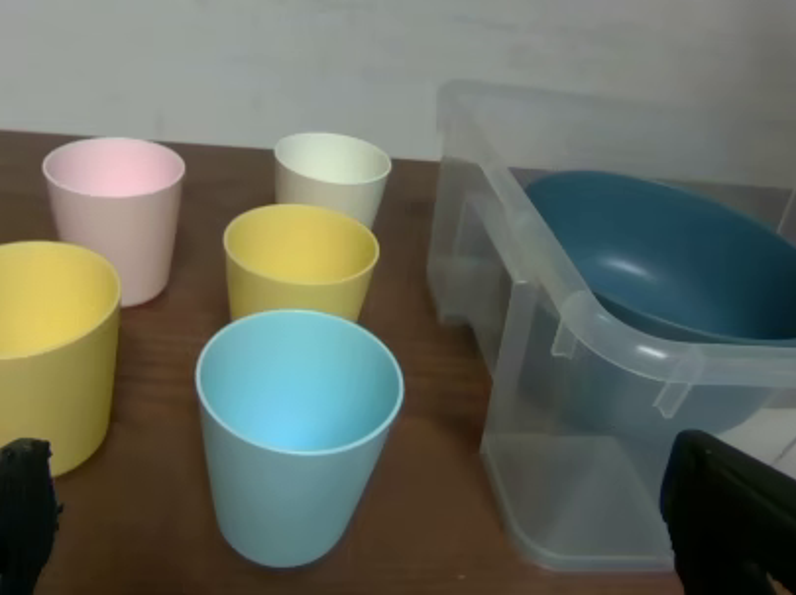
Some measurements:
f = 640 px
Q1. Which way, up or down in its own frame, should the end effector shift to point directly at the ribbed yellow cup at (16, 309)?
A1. The gripper should go down.

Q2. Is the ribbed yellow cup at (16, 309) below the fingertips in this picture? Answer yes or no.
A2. No.

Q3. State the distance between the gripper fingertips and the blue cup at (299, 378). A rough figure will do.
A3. The gap is 184 mm.

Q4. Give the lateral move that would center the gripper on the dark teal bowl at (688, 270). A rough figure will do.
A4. Maybe 216 mm right.

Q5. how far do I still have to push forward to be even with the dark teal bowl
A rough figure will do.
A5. Approximately 282 mm.

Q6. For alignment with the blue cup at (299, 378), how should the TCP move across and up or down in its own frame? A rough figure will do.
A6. It's 20 mm left and 102 mm down.

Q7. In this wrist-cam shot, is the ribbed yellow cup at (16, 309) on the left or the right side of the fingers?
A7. Going by the photo, left.

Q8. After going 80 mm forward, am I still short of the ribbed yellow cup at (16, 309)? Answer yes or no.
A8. Yes

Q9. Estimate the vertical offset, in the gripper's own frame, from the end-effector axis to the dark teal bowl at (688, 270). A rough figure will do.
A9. Shift 120 mm down.

